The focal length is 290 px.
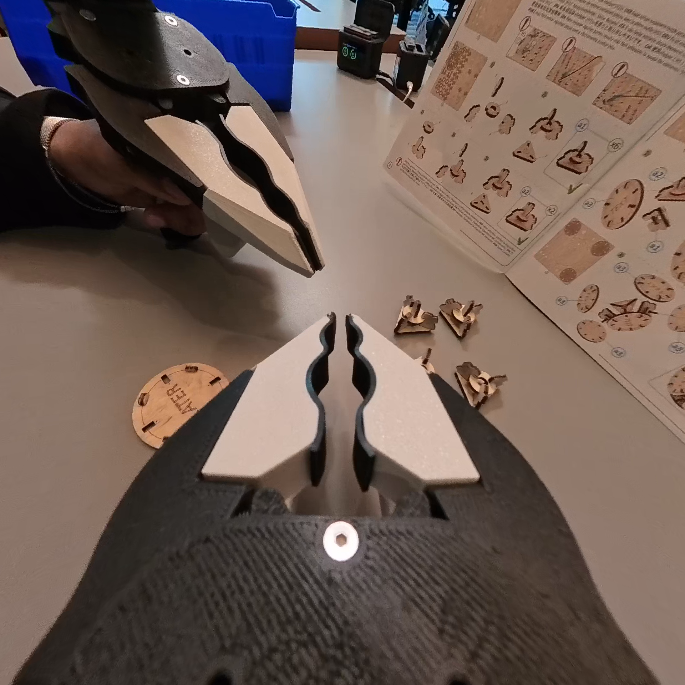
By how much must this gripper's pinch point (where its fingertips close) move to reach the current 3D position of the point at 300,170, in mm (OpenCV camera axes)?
(-48, -185, 180)

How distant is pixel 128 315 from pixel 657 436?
0.371 m

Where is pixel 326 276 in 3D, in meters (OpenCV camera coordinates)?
(-0.013, -0.056, 0.242)

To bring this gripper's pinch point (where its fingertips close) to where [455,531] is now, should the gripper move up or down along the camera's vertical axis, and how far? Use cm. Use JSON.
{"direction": "down", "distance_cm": 4.8}

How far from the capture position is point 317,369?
0.100 metres

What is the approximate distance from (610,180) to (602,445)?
185 millimetres

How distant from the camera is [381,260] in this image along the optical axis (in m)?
0.262

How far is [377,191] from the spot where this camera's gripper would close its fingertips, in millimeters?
238

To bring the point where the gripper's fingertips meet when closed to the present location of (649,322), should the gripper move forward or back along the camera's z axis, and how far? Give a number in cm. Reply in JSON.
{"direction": "forward", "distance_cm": 4.8}

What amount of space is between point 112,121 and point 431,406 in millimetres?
177

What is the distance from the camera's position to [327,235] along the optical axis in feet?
0.895

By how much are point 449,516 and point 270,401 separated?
53 millimetres

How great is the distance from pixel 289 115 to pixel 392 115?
0.165 metres

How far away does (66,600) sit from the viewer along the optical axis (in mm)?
120

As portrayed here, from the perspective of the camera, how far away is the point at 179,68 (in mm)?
147

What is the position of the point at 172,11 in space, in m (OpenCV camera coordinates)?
(-0.175, -0.340, 0.295)

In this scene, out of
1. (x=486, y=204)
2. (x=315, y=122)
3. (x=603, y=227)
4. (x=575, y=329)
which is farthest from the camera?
(x=315, y=122)

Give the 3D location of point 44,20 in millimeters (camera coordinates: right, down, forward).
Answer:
(-284, -307, 274)

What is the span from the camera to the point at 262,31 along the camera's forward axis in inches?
13.07

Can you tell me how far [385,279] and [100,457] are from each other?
223 millimetres

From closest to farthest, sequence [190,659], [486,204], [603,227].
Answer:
[190,659]
[603,227]
[486,204]

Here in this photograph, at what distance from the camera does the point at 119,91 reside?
132mm

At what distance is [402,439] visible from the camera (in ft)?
0.239

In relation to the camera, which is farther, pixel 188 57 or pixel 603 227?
pixel 603 227

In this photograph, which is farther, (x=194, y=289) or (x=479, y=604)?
(x=194, y=289)

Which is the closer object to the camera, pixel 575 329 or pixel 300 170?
pixel 575 329

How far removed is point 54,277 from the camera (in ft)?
0.683
